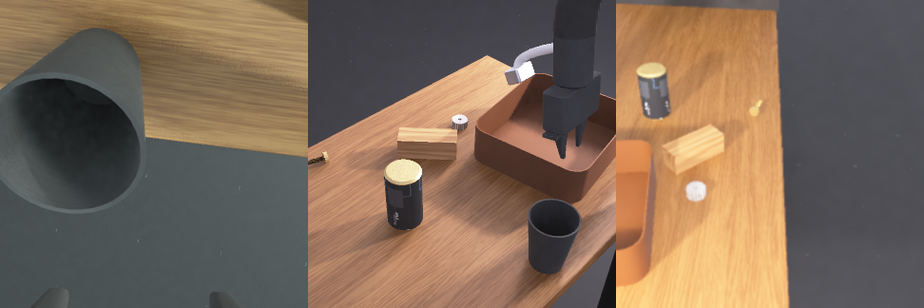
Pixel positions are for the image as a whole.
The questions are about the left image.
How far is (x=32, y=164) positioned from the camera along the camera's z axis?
25.4cm

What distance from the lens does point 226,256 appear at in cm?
130.9

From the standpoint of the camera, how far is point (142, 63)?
0.31 metres

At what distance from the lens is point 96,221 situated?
1.27 m

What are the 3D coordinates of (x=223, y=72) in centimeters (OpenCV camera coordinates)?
(5.0, -5.8, 30.5)

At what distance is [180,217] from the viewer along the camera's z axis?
4.054 feet

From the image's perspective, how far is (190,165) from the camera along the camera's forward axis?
113.4 centimetres

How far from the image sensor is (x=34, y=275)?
1.43 metres

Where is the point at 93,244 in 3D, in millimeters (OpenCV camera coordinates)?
(-189, 279, 1323)

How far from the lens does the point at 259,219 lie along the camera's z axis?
4.003ft

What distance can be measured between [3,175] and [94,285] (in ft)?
4.19

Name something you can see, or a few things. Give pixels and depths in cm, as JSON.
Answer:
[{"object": "cup", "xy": [72, 126], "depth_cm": 29.6}]
